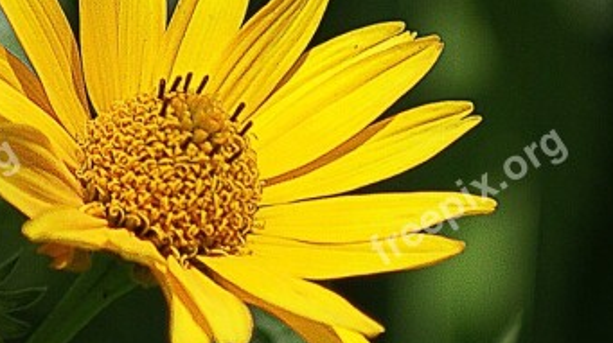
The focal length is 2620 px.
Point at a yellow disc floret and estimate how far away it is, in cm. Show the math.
Position in the image: (173, 173)
Edge pixels: (88, 126), (254, 219)
Span in the image = √((254 - 88)² + (219 - 126)²) = 190 px
True span ≈ 2.0 cm
Depth = focal length × true span / span in the image = 2620 × 2.0 / 190 = 27.6 cm
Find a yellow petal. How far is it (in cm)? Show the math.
Position in the image: (367, 214)
Edge pixels: (256, 225), (495, 203)
Span in the image = √((495 - 256)² + (225 - 203)²) = 240 px
True span ≈ 2.5 cm
Depth = focal length × true span / span in the image = 2620 × 2.5 / 240 = 27.3 cm
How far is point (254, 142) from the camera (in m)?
0.283
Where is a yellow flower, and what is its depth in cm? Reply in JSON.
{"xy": [195, 126], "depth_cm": 27.4}
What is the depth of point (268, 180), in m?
0.279
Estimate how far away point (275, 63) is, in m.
0.283
